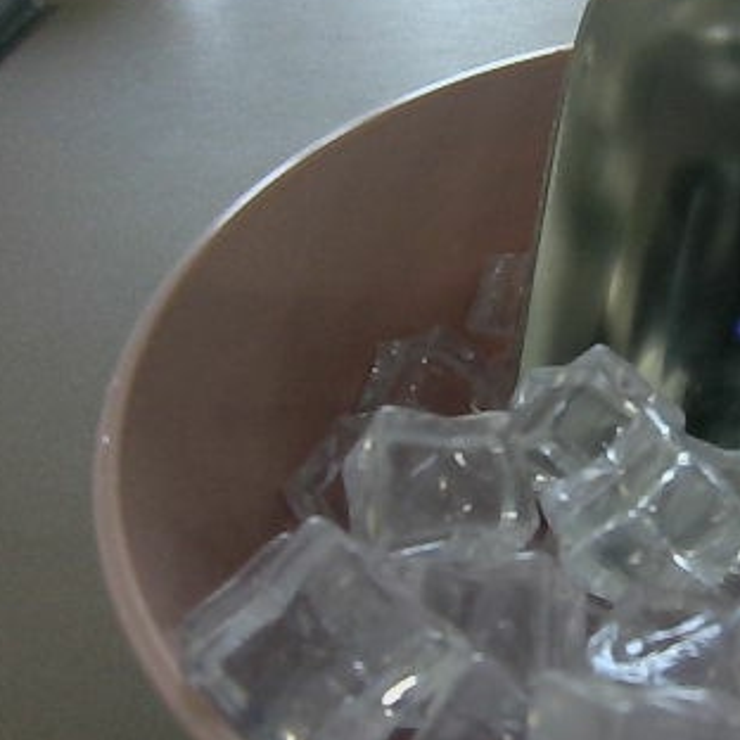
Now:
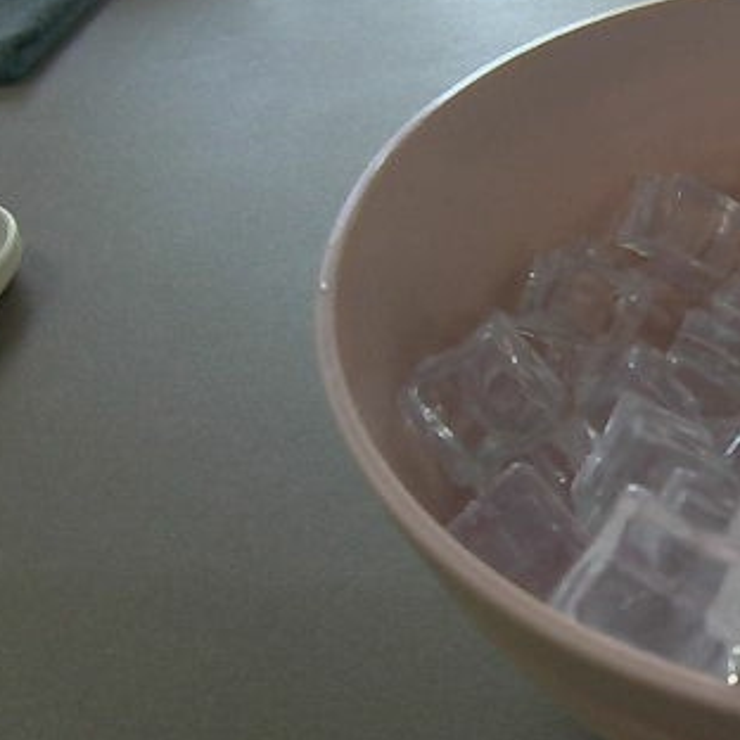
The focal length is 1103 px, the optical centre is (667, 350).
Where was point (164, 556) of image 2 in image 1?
[16, 676]
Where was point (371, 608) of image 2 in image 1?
hidden
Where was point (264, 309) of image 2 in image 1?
hidden
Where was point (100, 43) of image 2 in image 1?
[4, 92]
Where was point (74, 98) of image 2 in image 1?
out of view
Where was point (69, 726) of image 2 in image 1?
out of view
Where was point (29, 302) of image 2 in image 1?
out of view
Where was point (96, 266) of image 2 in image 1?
out of view
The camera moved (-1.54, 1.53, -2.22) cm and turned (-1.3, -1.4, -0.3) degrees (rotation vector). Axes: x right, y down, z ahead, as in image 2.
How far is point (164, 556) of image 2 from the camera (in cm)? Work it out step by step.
In image 1: (16, 676)
Lens distortion: small
Corrected for the turn = (16, 676) rotated by (1.3, 1.4, 0.3) degrees = (54, 641)
Disparity in x = 54 − 164 = -110 px
Pixels from centre = 54 − 667 = -613 px
Depth = (focal length × move right − pixels from centre × move ahead) ÷ disparity = (1103 × (-1.54) − (-613) × (-2.22)) ÷ (-110) = (-1698.62 − 1360.86) ÷ (-110) = -3059.48 ÷ (-110) = 27.8 cm
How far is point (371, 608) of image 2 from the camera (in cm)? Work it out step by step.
In image 1: hidden, so can't triangulate
Depth by eye ≈ 25.6 cm
